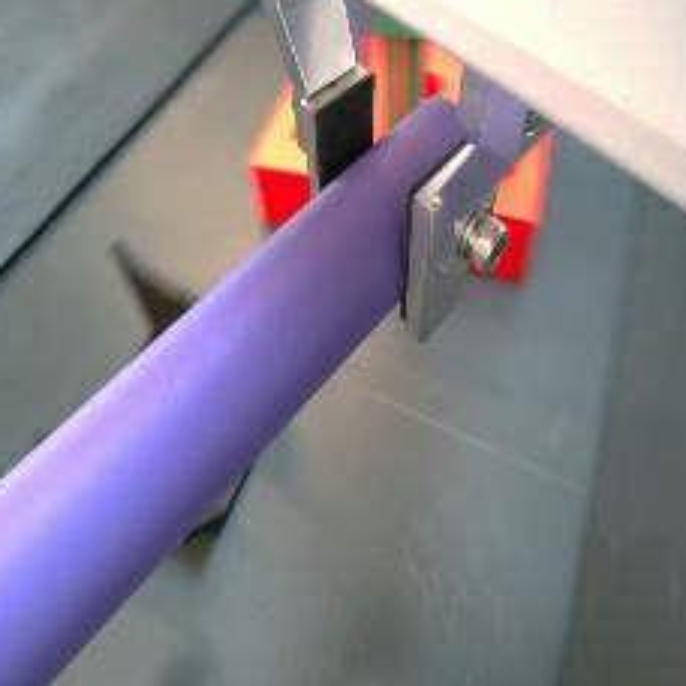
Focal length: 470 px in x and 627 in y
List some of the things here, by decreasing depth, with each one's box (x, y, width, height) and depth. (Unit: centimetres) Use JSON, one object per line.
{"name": "red block", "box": [247, 45, 307, 238], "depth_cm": 38.3}
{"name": "green block", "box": [373, 12, 48, 27], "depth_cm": 31.3}
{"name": "black plastic part", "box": [184, 466, 69, 79], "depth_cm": 29.3}

